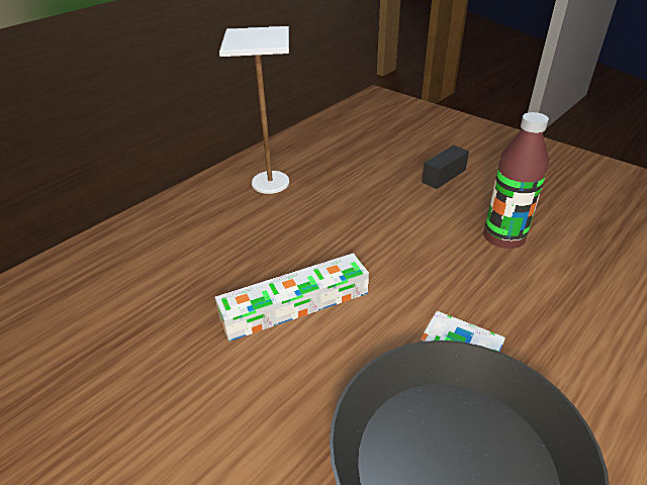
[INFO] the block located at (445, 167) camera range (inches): 33.3
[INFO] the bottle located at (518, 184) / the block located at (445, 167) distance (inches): 7.4
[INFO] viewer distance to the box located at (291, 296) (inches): 24.3
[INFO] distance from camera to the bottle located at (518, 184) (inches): 26.4
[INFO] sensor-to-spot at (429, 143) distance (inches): 38.6
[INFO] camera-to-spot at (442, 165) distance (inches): 33.3
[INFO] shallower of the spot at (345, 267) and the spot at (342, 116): spot at (345, 267)
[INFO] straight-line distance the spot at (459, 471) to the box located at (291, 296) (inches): 10.3
